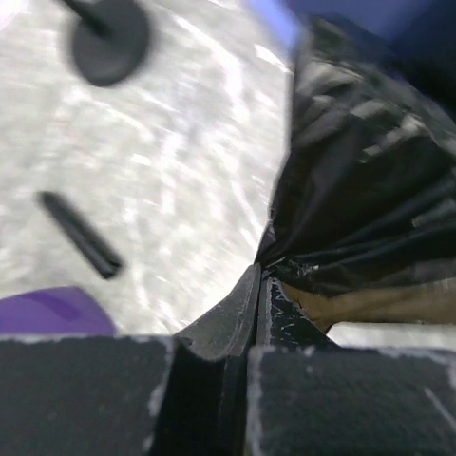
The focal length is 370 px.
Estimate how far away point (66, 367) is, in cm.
3.2
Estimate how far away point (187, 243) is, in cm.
38.8
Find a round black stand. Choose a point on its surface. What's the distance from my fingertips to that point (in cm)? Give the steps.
Where the fingertips would meet: at (264, 274), depth: about 14.9 cm
Round black stand: at (112, 33), depth: about 41.6 cm
Forward = object depth - fingertip depth = 41.6 - 14.9 = 26.7 cm
Right of the fingertips: about -18.2 cm
Down from the fingertips: about -24.0 cm
Total distance = sqrt(forward^2 + right^2 + down^2) = sqrt(26.7^2 + (-18.2)^2 + (-24.0)^2) = 40.3 cm
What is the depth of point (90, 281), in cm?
40.3
